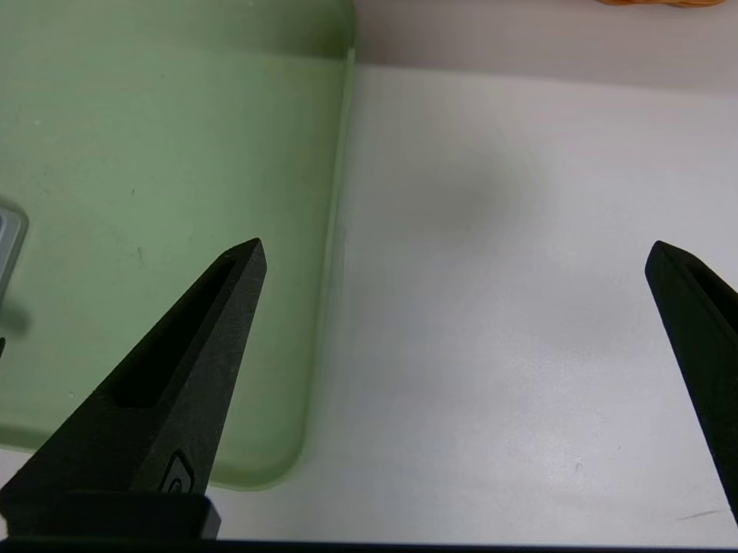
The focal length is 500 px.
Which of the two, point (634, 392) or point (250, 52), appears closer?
point (634, 392)

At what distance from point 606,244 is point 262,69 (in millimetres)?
200

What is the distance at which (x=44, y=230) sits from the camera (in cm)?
29.2

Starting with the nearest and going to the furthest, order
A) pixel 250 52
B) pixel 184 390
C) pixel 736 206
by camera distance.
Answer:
pixel 184 390 → pixel 736 206 → pixel 250 52

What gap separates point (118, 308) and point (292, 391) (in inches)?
4.22

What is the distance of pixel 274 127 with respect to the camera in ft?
0.879

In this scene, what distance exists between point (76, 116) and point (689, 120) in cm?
32.3

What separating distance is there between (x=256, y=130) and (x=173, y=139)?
4.7cm

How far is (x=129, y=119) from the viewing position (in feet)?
0.926

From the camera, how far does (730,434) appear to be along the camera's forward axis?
0.079m

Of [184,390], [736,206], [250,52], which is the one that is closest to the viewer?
[184,390]

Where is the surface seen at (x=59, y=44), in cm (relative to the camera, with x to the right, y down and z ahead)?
(-17.0, -12.8, 28.9)

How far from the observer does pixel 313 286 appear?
0.265 meters

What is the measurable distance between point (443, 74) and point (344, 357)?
15.5 centimetres

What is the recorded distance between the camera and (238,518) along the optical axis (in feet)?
0.905

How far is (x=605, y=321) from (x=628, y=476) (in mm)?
79

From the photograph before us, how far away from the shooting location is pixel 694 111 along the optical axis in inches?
9.09

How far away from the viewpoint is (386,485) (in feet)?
0.855

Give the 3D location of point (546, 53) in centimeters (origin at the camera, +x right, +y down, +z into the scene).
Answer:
(8.9, -11.2, 24.3)

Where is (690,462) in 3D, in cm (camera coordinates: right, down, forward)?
(15.9, 9.3, 23.2)

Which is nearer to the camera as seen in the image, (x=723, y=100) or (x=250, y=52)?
(x=723, y=100)

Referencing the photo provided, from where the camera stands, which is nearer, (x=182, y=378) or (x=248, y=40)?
(x=182, y=378)

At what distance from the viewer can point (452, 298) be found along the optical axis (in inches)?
9.96
